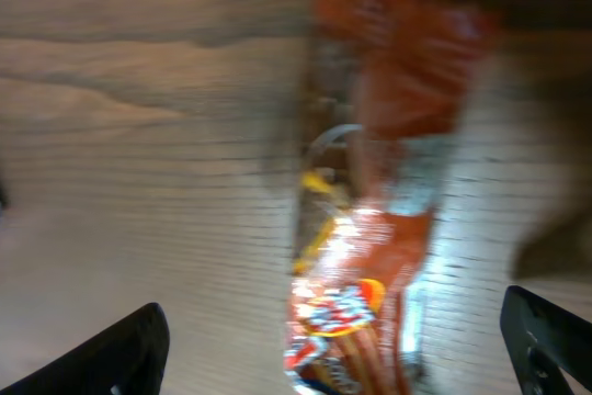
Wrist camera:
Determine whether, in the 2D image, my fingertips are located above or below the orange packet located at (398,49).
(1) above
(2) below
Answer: (2) below
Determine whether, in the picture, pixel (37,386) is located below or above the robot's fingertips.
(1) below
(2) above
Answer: (1) below
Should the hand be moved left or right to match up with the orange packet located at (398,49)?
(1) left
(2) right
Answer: (2) right
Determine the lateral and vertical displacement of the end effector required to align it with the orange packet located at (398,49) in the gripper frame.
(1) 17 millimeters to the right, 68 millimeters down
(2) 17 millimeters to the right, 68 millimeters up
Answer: (2) 17 millimeters to the right, 68 millimeters up
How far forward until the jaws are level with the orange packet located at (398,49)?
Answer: 17 millimeters
